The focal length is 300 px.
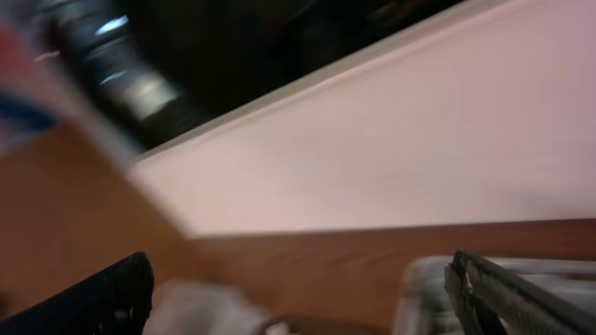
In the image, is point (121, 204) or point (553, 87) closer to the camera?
point (553, 87)

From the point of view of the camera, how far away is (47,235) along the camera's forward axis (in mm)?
893

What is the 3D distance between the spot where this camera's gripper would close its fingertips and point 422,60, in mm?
428

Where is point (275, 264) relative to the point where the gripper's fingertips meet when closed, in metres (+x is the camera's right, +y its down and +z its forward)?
(-0.054, 0.231, 0.718)

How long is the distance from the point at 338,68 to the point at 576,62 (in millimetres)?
309

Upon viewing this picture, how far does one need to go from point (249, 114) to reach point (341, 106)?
215 millimetres

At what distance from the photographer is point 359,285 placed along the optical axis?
61.5 centimetres

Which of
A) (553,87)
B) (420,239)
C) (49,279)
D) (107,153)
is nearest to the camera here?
(553,87)

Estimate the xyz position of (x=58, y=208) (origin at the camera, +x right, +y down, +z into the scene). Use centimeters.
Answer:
(-73.3, 13.3, 92.5)

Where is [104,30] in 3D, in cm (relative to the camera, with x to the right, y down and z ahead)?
(-50.4, -36.0, 79.2)

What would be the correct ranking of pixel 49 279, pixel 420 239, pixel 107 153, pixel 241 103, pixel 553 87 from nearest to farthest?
pixel 553 87, pixel 420 239, pixel 241 103, pixel 49 279, pixel 107 153

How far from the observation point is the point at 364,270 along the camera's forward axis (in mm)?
638

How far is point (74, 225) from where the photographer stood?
0.947 meters

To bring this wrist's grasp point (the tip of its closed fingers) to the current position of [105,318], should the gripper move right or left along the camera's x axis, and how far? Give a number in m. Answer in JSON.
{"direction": "left", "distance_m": 0.047}

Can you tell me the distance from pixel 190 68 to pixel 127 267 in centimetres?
74.3

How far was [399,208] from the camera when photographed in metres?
0.629

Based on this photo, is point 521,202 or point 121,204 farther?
point 121,204

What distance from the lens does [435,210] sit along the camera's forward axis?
590 mm

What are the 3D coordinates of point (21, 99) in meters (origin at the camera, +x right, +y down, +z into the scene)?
(-0.832, -0.204, 0.911)

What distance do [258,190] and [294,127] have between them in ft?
0.856

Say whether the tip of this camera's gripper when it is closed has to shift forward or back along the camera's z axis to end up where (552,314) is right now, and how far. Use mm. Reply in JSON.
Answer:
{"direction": "back", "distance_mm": 37}

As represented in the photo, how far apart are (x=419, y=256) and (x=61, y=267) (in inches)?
39.67

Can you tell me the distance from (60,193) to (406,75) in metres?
1.048

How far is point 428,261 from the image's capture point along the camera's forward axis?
458 millimetres

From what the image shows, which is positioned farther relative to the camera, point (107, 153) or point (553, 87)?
point (107, 153)

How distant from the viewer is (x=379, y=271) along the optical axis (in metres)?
0.615

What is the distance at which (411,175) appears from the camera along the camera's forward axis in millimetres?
562
